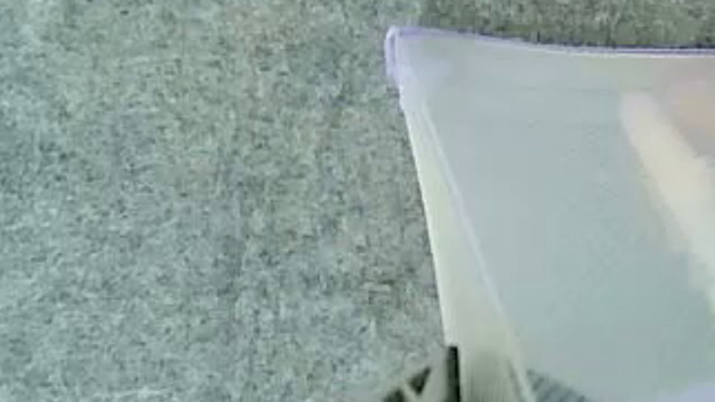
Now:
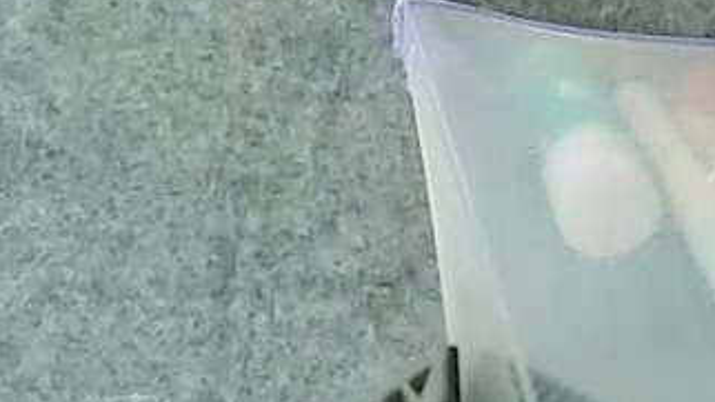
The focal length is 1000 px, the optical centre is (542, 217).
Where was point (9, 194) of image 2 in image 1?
[23, 195]
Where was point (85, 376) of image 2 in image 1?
[95, 372]
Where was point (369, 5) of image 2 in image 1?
[371, 13]
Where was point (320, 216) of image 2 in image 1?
[324, 216]
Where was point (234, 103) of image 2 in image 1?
[240, 107]
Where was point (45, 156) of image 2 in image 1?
[57, 159]
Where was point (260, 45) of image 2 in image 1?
[266, 51]
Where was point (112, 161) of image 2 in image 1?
[121, 163]
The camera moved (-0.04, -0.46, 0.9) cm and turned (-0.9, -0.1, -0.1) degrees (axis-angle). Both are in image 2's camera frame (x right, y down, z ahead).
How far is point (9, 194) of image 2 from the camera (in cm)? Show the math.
Same point in image 1: (23, 195)
Lens distortion: small
With the camera's turn undone = (23, 195) rotated by (0.9, 0.1, 0.1) degrees = (25, 178)
Shift in x = 25 - 9 = 16 px
Pixels from centre = 25 - 542 = -517 px
Depth = (focal length * move right - pixels from centre * move ahead) / shift = (1000 * (-0.04) - (-517) * 0.9) / 16 = (-40 - (-465.3)) / 16 = 425.3 / 16 = 26.6 cm
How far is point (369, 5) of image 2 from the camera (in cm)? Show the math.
Same point in image 1: (371, 13)
Lens distortion: small
With the camera's turn undone = (371, 13) rotated by (0.9, 0.1, 0.1) degrees = (373, -4)
Shift in y = -4 - 5 = -9 px, too small to triangulate
Depth ~ 27.4 cm
